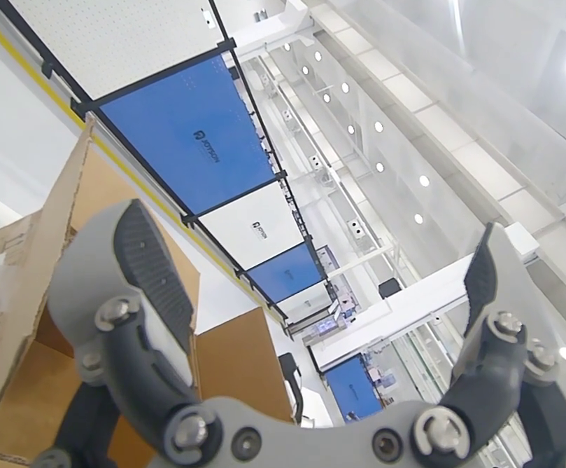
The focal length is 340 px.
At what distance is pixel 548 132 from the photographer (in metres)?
4.253

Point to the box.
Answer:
[36,329]

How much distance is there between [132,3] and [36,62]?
2.335 feet

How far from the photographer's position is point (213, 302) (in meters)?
3.517

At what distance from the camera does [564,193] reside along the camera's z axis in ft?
14.300

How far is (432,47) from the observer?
5278 millimetres

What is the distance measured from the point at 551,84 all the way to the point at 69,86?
17.701 feet

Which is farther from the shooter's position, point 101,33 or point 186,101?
point 186,101

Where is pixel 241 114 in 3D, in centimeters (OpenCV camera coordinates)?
(-35.5, -102.9, 285.8)

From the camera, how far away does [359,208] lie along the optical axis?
24.758 feet

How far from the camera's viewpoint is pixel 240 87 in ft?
8.747

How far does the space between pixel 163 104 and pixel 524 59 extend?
4721mm

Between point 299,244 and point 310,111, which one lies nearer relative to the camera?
point 299,244

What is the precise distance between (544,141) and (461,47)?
1955mm

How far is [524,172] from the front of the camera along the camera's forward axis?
489.2 cm

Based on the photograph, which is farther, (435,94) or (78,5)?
(435,94)

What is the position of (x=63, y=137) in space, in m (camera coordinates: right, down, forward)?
(-1.348, -0.588, 2.093)

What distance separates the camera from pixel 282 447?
2.42 inches
